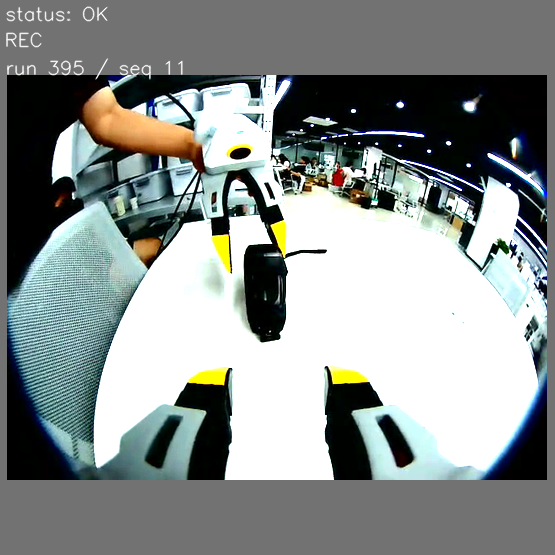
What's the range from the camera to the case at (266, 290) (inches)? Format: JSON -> {"result_in": 6.9}
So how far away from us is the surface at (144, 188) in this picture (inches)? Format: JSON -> {"result_in": 35.4}
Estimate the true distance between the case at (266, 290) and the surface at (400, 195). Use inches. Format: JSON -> {"result_in": 232.6}
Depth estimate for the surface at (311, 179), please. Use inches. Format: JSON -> {"result_in": 184.4}
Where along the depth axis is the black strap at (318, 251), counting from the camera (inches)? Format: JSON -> {"result_in": 13.8}
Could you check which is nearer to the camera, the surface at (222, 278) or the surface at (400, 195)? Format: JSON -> {"result": "surface at (222, 278)"}
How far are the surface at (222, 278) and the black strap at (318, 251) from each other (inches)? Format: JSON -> {"result_in": 7.7}
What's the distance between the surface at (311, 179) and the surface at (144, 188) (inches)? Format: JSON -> {"result_in": 193.9}
